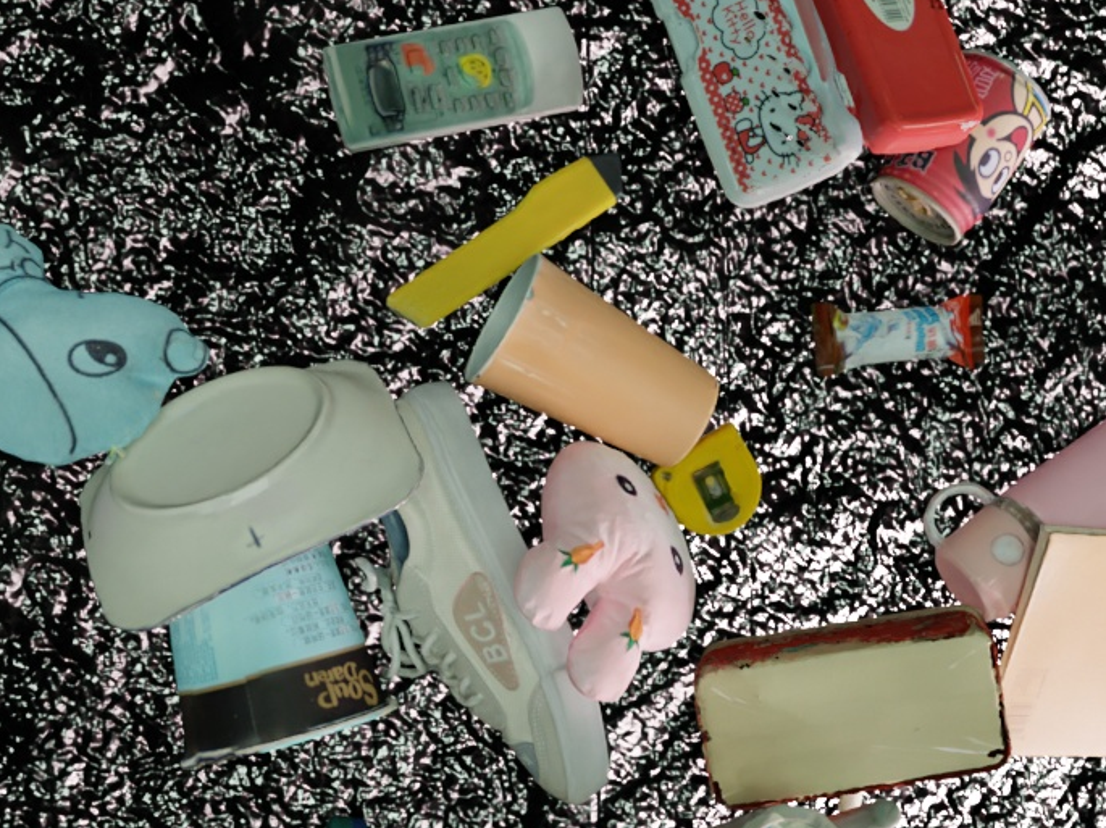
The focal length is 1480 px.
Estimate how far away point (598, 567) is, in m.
0.750
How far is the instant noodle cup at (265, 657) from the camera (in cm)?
76.0
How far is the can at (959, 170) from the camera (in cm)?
85.1
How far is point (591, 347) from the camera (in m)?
0.767
